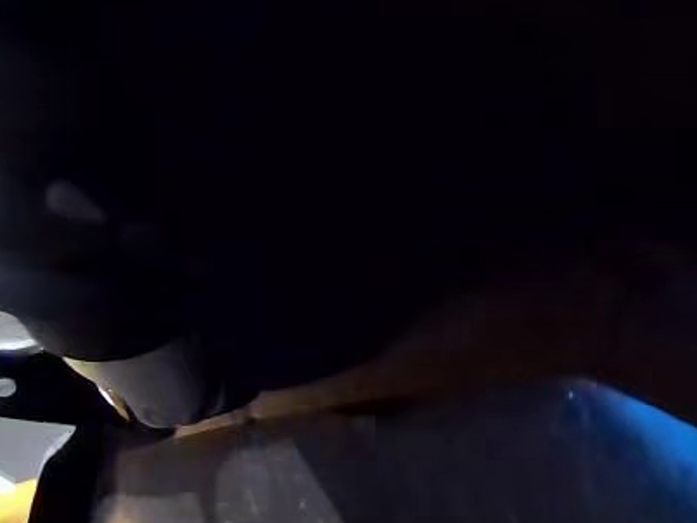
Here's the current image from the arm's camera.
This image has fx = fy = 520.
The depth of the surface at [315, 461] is 8.1 cm.
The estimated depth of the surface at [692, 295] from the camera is 6.8 cm.
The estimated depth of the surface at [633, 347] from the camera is 6.8 cm.
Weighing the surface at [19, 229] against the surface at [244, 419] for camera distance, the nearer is the surface at [19, 229].
